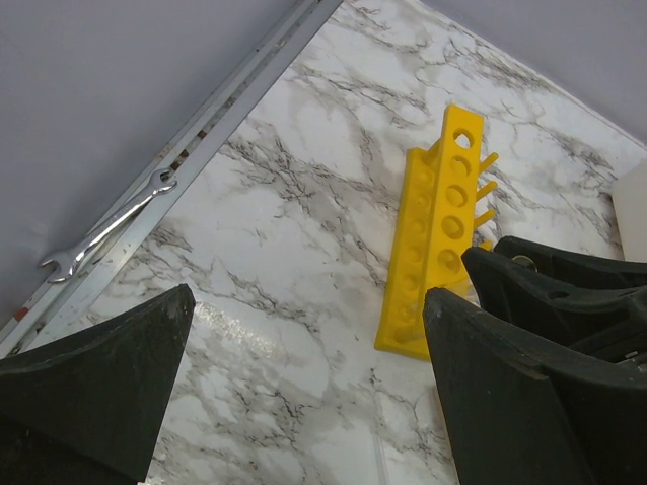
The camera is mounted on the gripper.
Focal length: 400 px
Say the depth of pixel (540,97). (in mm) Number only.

556

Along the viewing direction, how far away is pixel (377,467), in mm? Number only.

350

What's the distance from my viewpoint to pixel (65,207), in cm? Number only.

34.3

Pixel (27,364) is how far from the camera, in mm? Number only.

79

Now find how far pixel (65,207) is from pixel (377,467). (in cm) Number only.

35.7

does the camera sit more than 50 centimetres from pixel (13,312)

no

